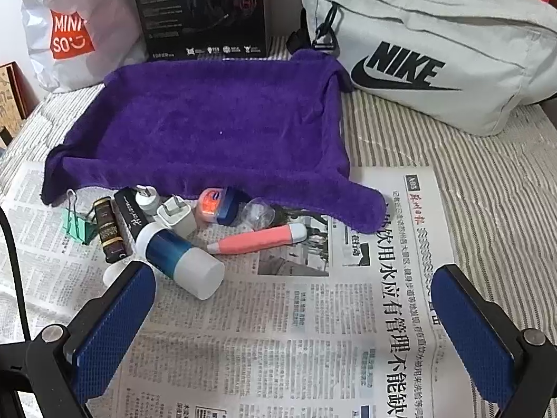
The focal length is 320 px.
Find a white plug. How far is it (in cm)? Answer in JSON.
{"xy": [175, 213], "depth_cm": 27.4}
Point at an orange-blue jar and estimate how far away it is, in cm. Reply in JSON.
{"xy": [217, 203], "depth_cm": 29.0}
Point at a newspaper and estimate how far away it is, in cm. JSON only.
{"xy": [287, 366], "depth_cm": 20.6}
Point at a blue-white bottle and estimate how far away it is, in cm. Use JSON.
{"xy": [181, 259], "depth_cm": 23.6}
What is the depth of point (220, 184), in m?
0.301
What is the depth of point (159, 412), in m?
0.177
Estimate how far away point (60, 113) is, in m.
0.435
